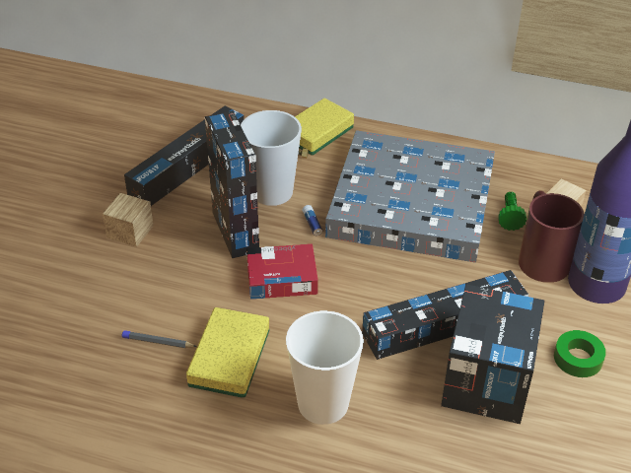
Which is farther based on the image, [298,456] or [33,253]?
[33,253]

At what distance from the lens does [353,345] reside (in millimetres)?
1131

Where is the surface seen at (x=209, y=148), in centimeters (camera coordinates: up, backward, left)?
(11.6, -132.1, 13.9)

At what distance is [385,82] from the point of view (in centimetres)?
308.3

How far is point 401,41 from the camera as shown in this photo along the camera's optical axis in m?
3.25

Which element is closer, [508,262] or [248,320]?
[248,320]

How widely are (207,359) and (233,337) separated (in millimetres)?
44

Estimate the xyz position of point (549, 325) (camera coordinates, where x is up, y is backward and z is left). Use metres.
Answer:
(-0.113, -1.272, -0.295)

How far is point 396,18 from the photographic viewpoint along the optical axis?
3.35 m

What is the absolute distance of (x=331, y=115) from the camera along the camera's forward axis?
5.055ft

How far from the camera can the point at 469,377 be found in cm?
113.0

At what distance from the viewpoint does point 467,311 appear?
3.787 ft

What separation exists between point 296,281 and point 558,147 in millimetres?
1756

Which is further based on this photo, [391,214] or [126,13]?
[126,13]

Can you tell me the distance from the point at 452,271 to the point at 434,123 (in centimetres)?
164.7

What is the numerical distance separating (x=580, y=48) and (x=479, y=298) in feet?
6.67

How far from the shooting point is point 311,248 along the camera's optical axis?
132.9cm

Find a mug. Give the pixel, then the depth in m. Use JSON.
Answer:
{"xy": [547, 242], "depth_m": 1.280}
